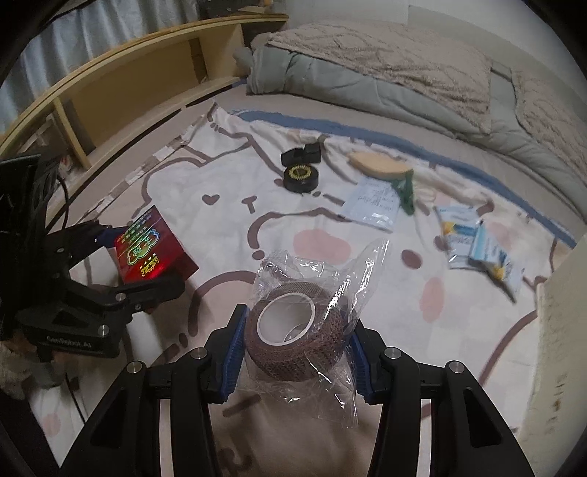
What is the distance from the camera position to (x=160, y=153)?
0.350 m

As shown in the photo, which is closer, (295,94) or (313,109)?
(313,109)

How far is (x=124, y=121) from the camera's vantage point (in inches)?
21.63

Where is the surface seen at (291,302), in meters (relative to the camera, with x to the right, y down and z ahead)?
(-0.002, 0.025, 0.113)

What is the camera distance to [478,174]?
0.895 ft

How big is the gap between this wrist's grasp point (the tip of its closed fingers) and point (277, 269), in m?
0.029

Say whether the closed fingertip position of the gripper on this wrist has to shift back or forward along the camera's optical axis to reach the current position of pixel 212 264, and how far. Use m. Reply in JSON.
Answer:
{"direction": "forward", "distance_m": 0.103}

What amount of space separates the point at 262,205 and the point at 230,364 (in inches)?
9.15

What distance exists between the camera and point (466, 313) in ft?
0.565

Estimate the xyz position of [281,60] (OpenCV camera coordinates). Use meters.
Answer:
(-0.038, -0.556, 0.479)

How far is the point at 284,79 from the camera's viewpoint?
517 millimetres

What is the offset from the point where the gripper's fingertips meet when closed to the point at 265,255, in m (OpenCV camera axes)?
(-0.032, -0.033, 0.104)

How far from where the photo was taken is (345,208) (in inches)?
10.37

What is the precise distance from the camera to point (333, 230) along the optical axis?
0.805 feet

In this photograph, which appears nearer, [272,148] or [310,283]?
[310,283]

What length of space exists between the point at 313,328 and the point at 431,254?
0.618 feet

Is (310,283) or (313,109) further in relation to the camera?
(313,109)

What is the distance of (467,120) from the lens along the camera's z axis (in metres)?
0.369

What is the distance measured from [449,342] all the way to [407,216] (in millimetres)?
153

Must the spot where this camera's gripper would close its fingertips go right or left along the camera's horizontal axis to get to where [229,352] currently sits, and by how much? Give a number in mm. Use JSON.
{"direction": "left", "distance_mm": 26}

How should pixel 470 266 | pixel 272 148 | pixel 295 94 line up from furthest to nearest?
pixel 295 94 > pixel 272 148 > pixel 470 266

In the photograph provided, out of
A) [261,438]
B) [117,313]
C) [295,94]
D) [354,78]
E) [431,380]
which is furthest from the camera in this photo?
[295,94]

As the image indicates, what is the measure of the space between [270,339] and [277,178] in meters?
0.262

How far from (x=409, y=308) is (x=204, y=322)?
0.623 feet

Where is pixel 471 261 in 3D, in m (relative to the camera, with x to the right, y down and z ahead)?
(0.201, 0.010, 0.201)

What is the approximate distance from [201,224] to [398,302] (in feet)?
0.789

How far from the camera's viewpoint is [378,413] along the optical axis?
0.134 meters
